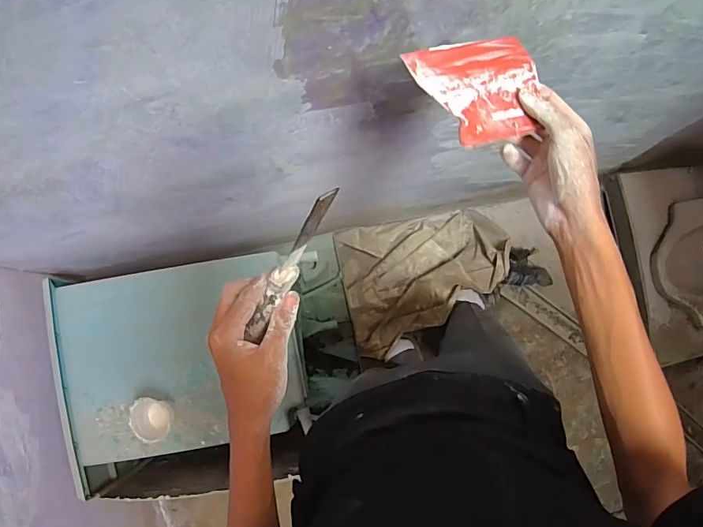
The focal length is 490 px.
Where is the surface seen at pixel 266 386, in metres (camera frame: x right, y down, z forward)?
(-0.073, 0.106, 0.407)

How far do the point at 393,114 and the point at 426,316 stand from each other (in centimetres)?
85.5

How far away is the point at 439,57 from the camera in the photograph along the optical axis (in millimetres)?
407

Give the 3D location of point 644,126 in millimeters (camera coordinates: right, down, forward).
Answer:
(653, -311, 900)

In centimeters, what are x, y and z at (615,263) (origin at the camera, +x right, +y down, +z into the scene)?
(21.5, -0.4, 35.1)

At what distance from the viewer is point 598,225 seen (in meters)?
0.350

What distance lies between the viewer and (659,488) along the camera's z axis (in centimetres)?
30.3

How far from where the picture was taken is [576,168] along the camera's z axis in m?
0.347

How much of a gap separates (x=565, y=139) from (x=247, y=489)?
0.405 m

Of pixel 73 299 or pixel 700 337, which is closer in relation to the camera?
pixel 73 299

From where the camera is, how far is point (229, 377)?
1.346 feet

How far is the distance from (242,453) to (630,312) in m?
0.359

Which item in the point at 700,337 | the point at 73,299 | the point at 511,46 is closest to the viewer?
the point at 511,46

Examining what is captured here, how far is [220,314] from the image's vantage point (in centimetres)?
42.8

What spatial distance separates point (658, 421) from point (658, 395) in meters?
0.022

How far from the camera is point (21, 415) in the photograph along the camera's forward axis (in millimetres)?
927

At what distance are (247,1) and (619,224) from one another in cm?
141.0

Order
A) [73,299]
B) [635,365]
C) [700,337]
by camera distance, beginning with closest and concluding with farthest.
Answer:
1. [635,365]
2. [73,299]
3. [700,337]

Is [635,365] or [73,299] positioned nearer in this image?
[635,365]

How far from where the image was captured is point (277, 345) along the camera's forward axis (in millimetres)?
414

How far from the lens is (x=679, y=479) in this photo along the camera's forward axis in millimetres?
310

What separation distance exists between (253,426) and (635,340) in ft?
1.118
